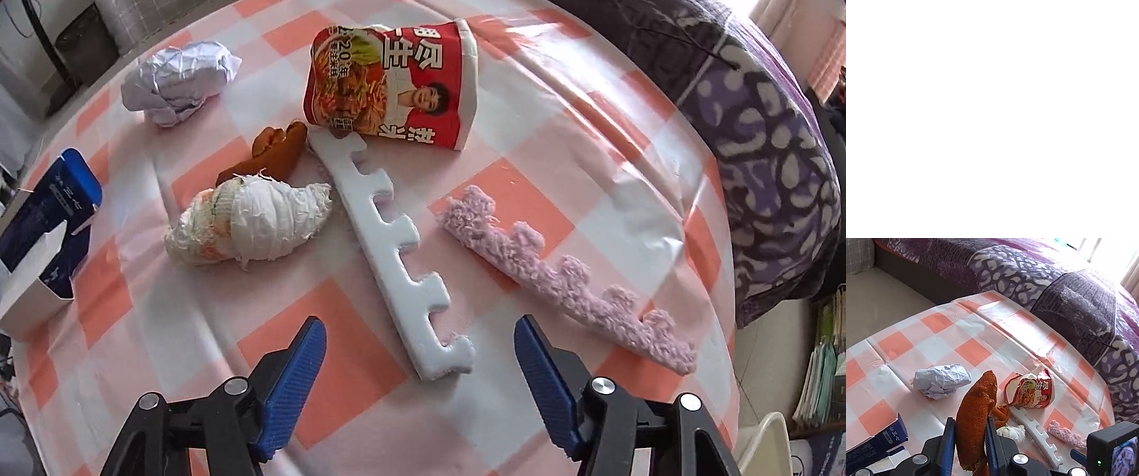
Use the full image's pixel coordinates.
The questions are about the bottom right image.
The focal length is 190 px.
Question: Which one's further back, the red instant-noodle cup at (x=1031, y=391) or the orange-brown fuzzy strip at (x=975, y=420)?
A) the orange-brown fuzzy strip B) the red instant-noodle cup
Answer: B)

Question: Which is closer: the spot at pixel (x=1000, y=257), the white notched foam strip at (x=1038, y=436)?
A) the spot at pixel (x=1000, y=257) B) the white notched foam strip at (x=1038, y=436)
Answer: B)

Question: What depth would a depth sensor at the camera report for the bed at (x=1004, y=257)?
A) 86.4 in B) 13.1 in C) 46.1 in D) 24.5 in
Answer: D)

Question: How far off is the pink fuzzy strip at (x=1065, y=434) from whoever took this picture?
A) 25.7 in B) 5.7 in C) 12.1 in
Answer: C)

